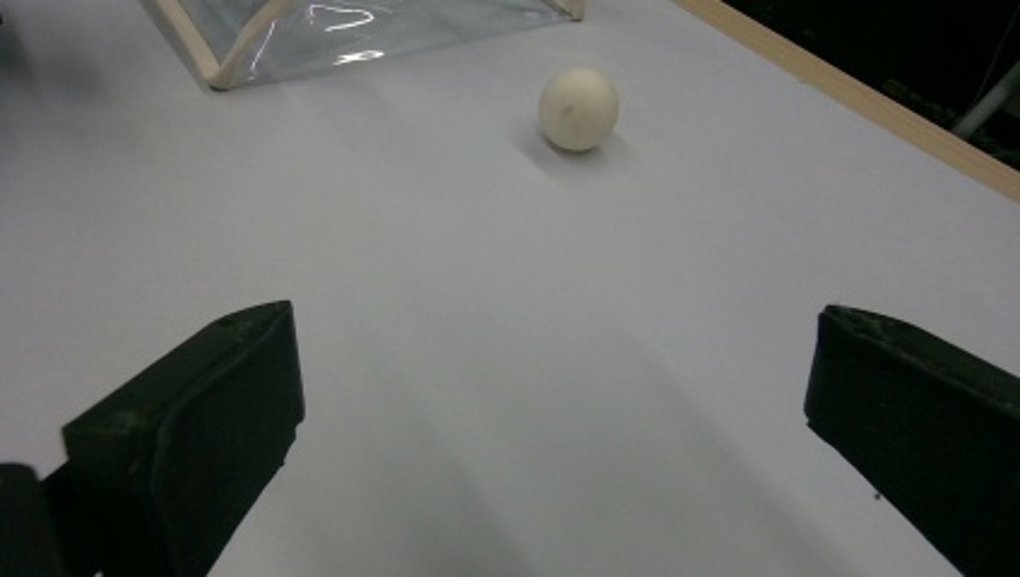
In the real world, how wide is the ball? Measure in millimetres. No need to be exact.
About 37 mm
